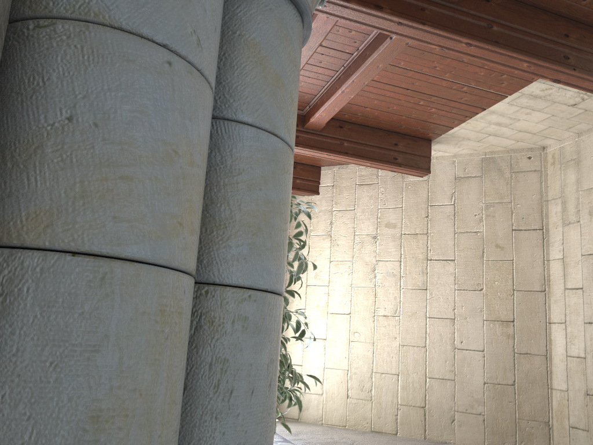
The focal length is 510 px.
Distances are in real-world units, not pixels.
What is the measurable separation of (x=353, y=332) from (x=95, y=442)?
19.7 ft

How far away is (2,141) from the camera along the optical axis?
0.49 metres

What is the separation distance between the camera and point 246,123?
73 centimetres

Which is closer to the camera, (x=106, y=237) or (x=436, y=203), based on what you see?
(x=106, y=237)

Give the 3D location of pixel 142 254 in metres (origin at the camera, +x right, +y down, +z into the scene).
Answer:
(-0.15, 0.01, 0.51)

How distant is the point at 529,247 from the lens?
5682 millimetres

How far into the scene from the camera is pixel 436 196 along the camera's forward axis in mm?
6229

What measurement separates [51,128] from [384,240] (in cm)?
606

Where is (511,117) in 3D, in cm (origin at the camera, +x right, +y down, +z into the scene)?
(216, -130, 516)

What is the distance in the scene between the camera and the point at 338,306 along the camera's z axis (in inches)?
255

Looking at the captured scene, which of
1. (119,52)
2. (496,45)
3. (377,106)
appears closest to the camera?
(119,52)

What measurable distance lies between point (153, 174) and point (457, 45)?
10.7 ft

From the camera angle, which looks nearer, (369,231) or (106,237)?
(106,237)

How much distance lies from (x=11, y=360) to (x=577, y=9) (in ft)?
13.5

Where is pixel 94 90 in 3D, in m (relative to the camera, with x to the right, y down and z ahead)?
(-0.20, -0.15, 0.50)

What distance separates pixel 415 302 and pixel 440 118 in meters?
2.14

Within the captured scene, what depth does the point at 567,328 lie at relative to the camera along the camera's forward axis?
207 inches

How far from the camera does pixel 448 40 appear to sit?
3269 millimetres

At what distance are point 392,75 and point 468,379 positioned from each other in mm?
3372

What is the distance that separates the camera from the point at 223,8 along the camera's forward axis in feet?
2.45

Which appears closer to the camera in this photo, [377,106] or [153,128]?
[153,128]

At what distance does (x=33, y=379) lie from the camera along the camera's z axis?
447 millimetres

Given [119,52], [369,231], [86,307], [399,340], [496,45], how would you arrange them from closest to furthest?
1. [86,307]
2. [119,52]
3. [496,45]
4. [399,340]
5. [369,231]
